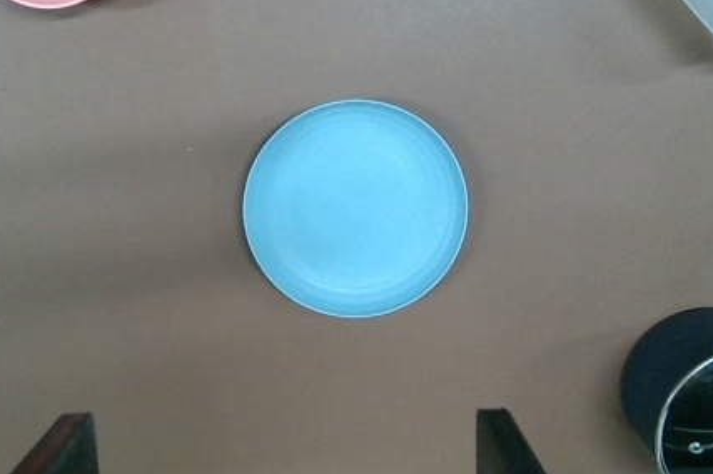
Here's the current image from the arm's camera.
### teleop here, will the blue plate near column 354, row 207 fit between the pads at 100 mm open? (Y/N)
N

